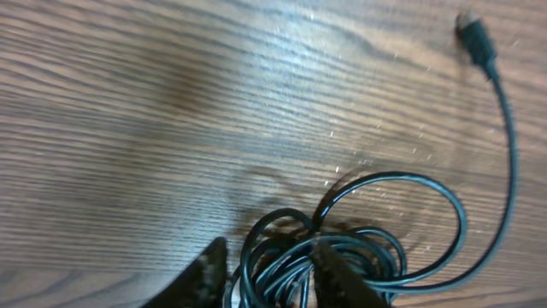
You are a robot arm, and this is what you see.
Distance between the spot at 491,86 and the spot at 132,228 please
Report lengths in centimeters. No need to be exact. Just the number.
24
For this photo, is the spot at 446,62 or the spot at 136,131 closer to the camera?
spot at 136,131
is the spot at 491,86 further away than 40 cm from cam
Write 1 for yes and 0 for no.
0
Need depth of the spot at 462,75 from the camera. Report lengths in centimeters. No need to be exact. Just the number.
17
